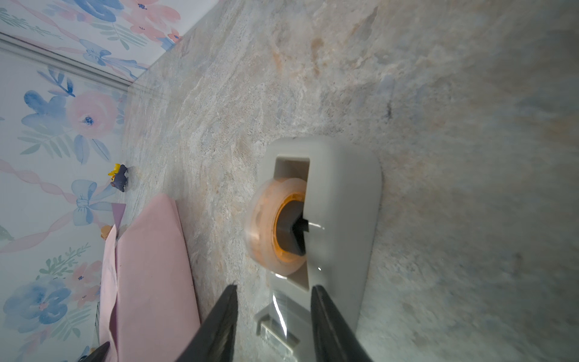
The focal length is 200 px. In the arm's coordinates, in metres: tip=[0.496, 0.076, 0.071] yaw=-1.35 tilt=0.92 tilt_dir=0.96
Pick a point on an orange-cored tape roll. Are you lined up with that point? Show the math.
Orange-cored tape roll: at (280, 191)
Going straight down, the gripper lands at: (337, 271)
Gap right in the picture ≈ -0.001 m
Gap up in the picture ≈ 0.046 m
Picture right, in the arm's axes = (cos(yaw), sin(yaw)) = (cos(-1.35), sin(-1.35)) = (0.219, -0.976)
Picture up, in the arm's axes = (-sin(yaw), cos(yaw)) = (0.976, 0.219)
Move = gap right * picture right + gap up * picture up = -0.001 * (0.219, -0.976) + 0.046 * (0.976, 0.219) = (0.045, 0.011) m
New position = tip + move = (0.496, 0.076) + (0.045, 0.011) = (0.541, 0.087) m
Length of the move = sqrt(0.045^2 + 0.011^2) = 0.046 m
Lined up (within 0.02 m)? 0.046 >= 0.02, so no
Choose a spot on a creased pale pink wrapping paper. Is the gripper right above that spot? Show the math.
Creased pale pink wrapping paper: at (157, 314)
Going straight down, the gripper lands at: (337, 271)
Gap right in the picture ≈ -0.185 m
Gap up in the picture ≈ -0.063 m
Picture right, in the arm's axes = (cos(yaw), sin(yaw)) = (cos(-1.35), sin(-1.35)) = (0.219, -0.976)
Picture up, in the arm's axes = (-sin(yaw), cos(yaw)) = (0.976, 0.219)
Move = gap right * picture right + gap up * picture up = -0.185 * (0.219, -0.976) + (-0.063) * (0.976, 0.219) = (-0.102, 0.167) m
New position = tip + move = (0.496, 0.076) + (-0.102, 0.167) = (0.394, 0.243) m
Length of the move = sqrt((-0.102)^2 + 0.167^2) = 0.196 m
Lined up (within 0.02 m)? 0.196 >= 0.02, so no
